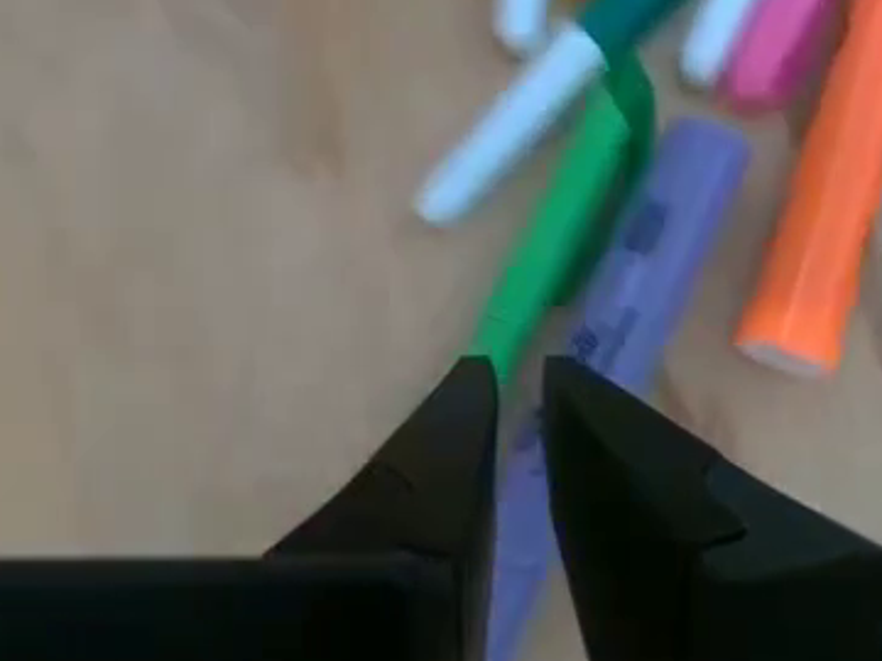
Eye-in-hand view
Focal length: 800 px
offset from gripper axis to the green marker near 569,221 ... right by 1.7 centimetres and up by 0.6 centimetres
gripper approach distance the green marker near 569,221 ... 5.5 centimetres
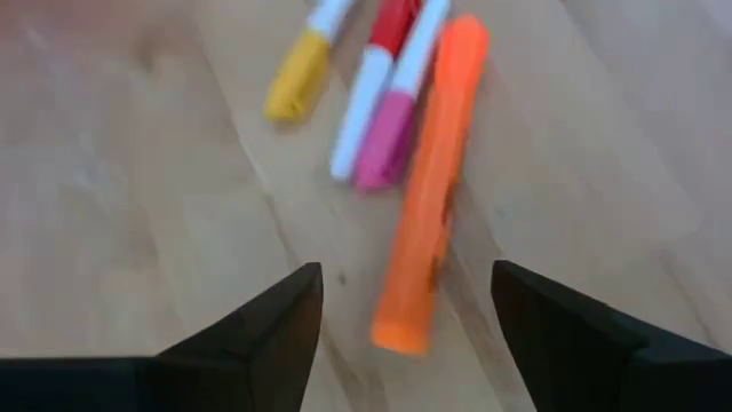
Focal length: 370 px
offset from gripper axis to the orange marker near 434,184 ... right by 1.0 centimetres and up by 2.3 centimetres
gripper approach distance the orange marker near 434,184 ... 1.6 centimetres
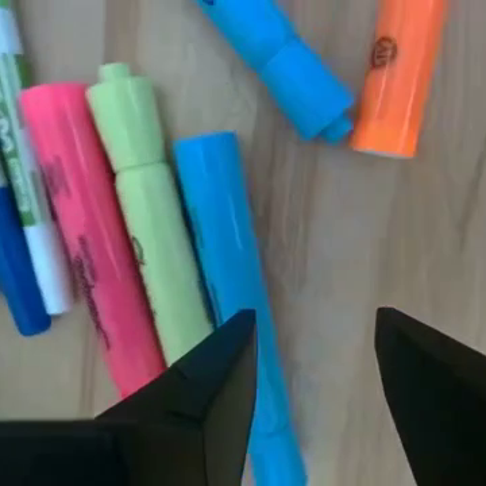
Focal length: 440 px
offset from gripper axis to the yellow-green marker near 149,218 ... left by 4.5 centimetres and up by 2.0 centimetres
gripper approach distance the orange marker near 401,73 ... 3.0 centimetres
